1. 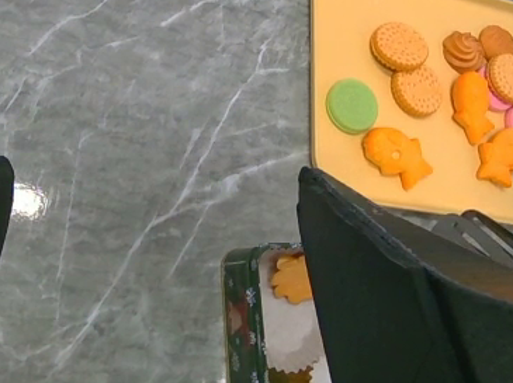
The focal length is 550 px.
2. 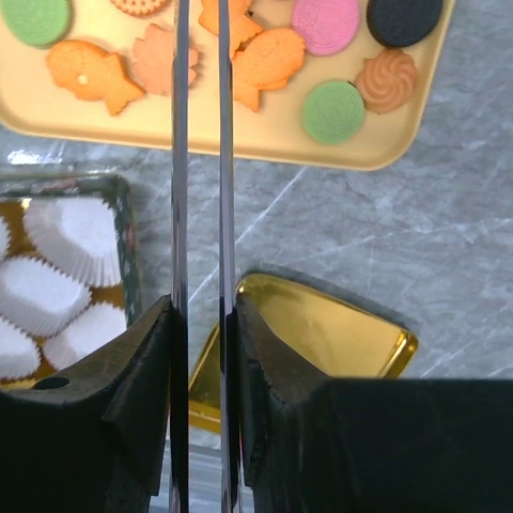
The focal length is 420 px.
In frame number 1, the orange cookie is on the right.
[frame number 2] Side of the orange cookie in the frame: left.
